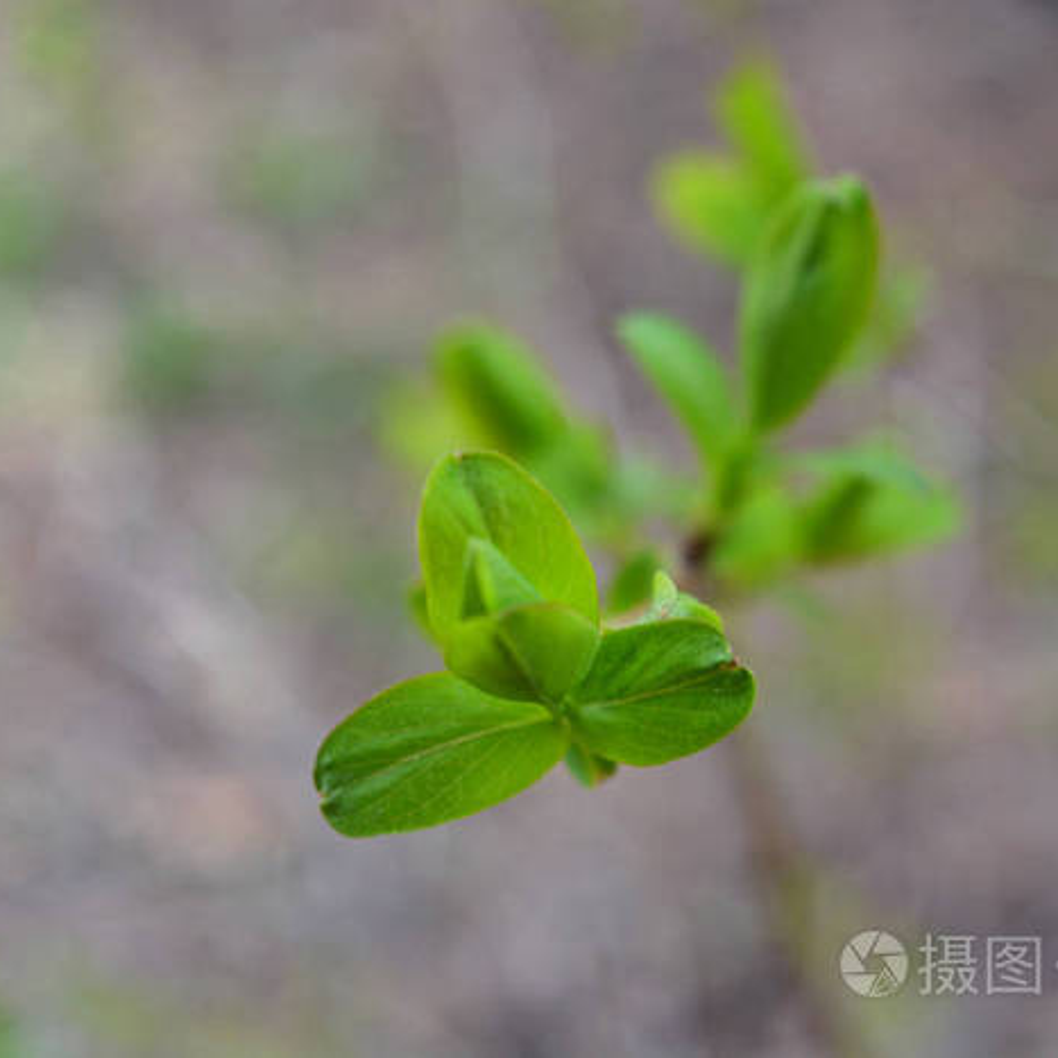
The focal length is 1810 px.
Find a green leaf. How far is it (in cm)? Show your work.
Location: (807, 295)
Edges: (762, 429), (846, 177)
Span in the image = √((846 − 762)² + (429 − 177)²) = 266 px
Actual span ≈ 2.4 cm
Distance from the camera = focal length × actual span / span in the image = 1810 × 2.4 / 266 = 16.3 cm
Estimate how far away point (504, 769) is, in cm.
13.8
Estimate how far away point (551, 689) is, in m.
0.135
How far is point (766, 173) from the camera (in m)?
0.194
